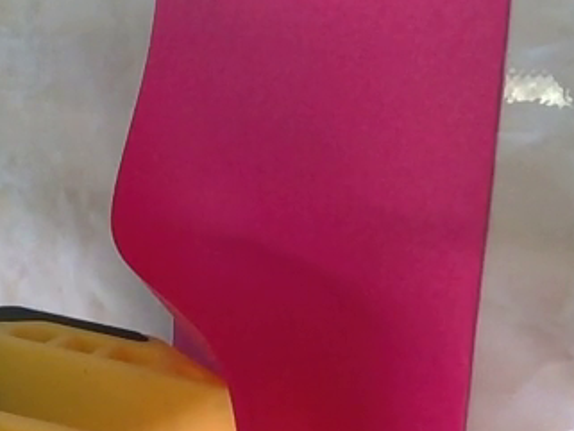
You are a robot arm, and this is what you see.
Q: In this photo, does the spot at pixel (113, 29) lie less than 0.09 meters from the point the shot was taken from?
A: Nope
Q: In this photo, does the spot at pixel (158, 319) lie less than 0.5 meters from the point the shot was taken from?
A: Yep
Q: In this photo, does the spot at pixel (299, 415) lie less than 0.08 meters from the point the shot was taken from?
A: Nope
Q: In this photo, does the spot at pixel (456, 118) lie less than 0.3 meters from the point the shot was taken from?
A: Yep
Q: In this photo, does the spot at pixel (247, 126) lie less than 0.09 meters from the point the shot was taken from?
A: Nope
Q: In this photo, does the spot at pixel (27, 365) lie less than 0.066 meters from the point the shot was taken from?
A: Nope
